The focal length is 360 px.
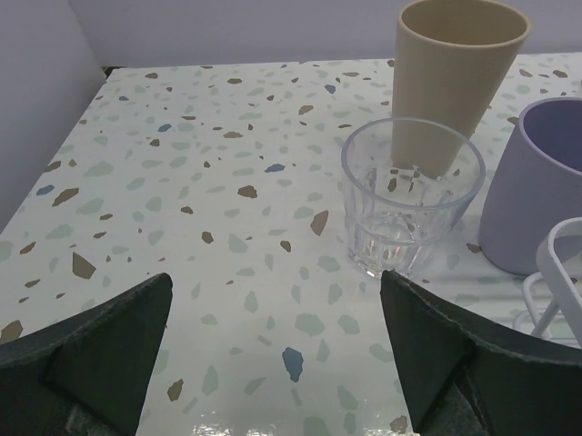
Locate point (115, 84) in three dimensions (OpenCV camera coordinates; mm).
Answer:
(-237, -179, 460)

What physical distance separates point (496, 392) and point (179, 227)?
26.9 centimetres

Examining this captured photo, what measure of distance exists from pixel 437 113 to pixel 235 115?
0.23 meters

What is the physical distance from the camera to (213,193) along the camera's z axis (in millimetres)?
322

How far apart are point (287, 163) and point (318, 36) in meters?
0.23

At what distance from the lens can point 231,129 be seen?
38.4 cm

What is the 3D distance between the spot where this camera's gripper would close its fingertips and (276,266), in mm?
122

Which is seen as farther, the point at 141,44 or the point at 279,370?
the point at 141,44

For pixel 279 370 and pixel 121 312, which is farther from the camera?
pixel 279 370

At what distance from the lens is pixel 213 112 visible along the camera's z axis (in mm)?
407

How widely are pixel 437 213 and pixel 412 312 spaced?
92 millimetres

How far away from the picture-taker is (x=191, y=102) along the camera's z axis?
423 mm

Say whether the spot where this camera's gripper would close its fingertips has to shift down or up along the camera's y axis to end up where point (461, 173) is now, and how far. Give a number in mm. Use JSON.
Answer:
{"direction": "up", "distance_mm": 55}

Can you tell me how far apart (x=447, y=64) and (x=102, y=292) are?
0.29m

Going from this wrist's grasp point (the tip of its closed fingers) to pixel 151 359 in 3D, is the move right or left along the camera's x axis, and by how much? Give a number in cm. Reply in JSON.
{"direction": "left", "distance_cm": 4.4}

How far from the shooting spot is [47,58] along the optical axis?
40.3cm

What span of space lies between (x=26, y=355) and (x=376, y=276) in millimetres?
220

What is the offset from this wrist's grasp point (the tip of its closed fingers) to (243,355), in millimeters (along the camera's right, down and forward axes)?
(-26, 62, 78)

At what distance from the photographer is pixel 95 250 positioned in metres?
0.29

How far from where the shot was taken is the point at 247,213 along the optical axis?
0.30 metres

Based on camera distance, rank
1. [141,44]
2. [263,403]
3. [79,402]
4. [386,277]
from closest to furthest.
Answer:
[79,402] < [386,277] < [263,403] < [141,44]

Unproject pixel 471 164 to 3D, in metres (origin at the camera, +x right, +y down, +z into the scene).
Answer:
(0.106, -0.034, 0.214)

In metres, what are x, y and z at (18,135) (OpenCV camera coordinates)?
(-0.286, -0.088, 0.360)

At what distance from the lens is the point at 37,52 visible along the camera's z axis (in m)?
0.39

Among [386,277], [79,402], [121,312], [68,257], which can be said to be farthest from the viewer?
[68,257]

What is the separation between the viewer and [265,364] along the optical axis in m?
0.22

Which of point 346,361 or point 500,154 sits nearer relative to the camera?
point 346,361
